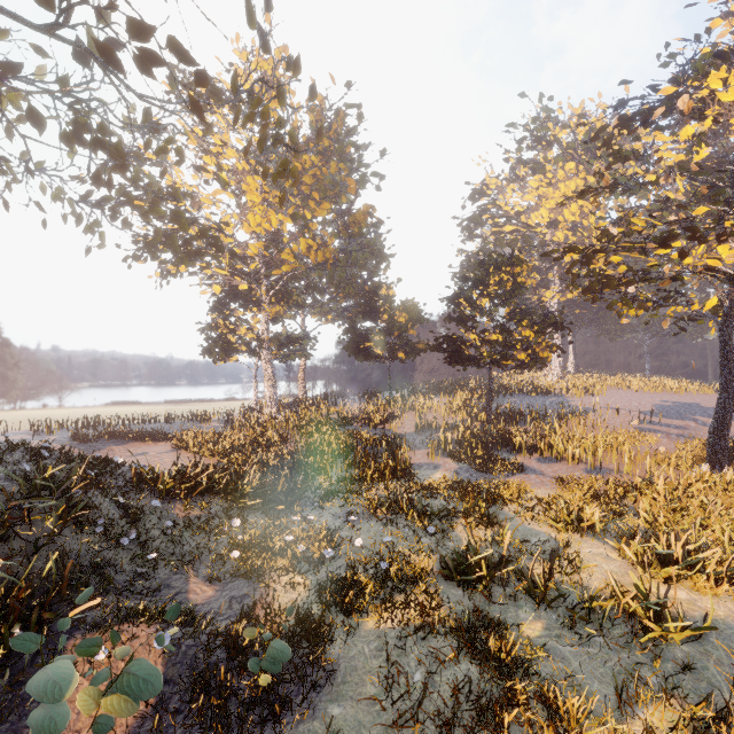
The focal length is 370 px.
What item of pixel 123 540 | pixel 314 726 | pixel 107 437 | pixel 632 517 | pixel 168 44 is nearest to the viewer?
pixel 314 726

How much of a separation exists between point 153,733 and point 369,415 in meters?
21.8

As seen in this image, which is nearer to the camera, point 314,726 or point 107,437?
point 314,726

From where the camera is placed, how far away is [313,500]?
14.4 meters

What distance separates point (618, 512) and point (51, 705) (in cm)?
1525

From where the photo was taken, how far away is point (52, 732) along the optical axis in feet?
14.2

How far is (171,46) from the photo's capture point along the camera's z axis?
34.2 ft

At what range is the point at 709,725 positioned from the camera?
16.8ft

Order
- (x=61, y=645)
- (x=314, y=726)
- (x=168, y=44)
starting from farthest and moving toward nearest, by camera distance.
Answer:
(x=168, y=44), (x=314, y=726), (x=61, y=645)

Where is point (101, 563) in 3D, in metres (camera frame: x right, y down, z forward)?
(-5.87, 4.35, 8.11)

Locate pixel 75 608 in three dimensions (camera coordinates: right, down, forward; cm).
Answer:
(-558, 462, 702)

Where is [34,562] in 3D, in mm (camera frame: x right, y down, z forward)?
(-6679, 3934, 7383)

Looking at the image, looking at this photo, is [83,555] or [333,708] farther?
[83,555]

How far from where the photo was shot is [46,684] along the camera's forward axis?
13.9ft

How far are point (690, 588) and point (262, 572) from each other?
1018 centimetres

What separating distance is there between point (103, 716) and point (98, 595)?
8.44ft

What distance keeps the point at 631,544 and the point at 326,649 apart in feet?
28.1

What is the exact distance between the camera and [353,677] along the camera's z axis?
6570mm

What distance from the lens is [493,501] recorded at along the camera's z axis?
14.0 m

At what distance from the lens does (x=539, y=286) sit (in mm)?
48781

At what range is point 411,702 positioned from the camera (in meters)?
6.09

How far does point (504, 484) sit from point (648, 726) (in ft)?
34.6

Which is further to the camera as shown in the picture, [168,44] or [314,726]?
[168,44]
